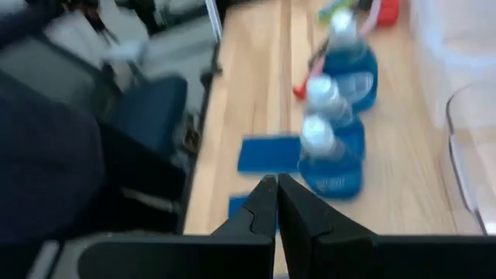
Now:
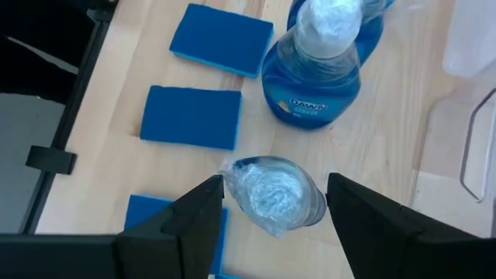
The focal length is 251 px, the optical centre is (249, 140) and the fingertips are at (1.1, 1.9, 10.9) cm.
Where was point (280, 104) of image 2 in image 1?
[318, 186]
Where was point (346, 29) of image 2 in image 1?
[323, 138]
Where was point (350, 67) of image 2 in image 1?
[342, 153]
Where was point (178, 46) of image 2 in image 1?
[242, 168]
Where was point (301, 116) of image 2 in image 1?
[335, 189]
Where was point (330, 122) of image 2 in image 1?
[360, 189]
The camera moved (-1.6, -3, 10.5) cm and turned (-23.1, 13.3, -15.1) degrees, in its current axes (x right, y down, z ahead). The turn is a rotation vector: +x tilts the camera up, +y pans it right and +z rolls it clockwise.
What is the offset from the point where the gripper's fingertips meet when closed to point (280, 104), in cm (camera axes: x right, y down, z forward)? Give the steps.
In image 1: (318, 186)
Lens distortion: small
Corrected for the turn = (318, 186) rotated by (23.1, -13.3, 15.1) degrees = (257, 93)
Parallax in x = 257 - 280 = -23 px
Pixels from centre = 257 - 249 = 8 px
Depth = (focal length * move right - pixels from centre * move ahead) / parallax = (251 * (-1.6) - 8 * 10.5) / (-23) = (-401.6 - 84) / (-23) = -485.6 / (-23) = 21.1 cm
Right of the camera = (x - centre x) * depth / focal length = (280 - 249) * 21.1 / 251 = 2.6 cm
Down from the camera = (y - centre y) * depth / focal length = (104 - 140) * 21.1 / 251 = -3.0 cm
From the fingertips = (right, down, depth) - fingertips = (2.6, -3.0, 21.1) - (1.1, 1.9, 10.9) = (1.5, -4.9, 10.2) cm
Between the fingers? no
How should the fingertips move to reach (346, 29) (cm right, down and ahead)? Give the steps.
In image 1: (323, 138)
Lens distortion: small
Corrected for the turn = (323, 138) rotated by (23.1, -13.3, 15.1) degrees = (277, 47)
Parallax in x = 277 - 346 = -69 px
Pixels from centre = 277 - 249 = 28 px
Depth = (focal length * move right - pixels from centre * move ahead) / parallax = (251 * (-1.6) - 28 * 10.5) / (-69) = (-401.6 - 294) / (-69) = -695.6 / (-69) = 10.1 cm
Right of the camera = (x - centre x) * depth / focal length = (346 - 249) * 10.1 / 251 = 3.9 cm
Down from the camera = (y - centre y) * depth / focal length = (29 - 140) * 10.1 / 251 = -4.5 cm
From the fingertips = (right, down, depth) - fingertips = (3.9, -4.5, 10.1) - (1.1, 1.9, 10.9) = (2.8, -6.4, -0.8) cm
Between the fingers? no
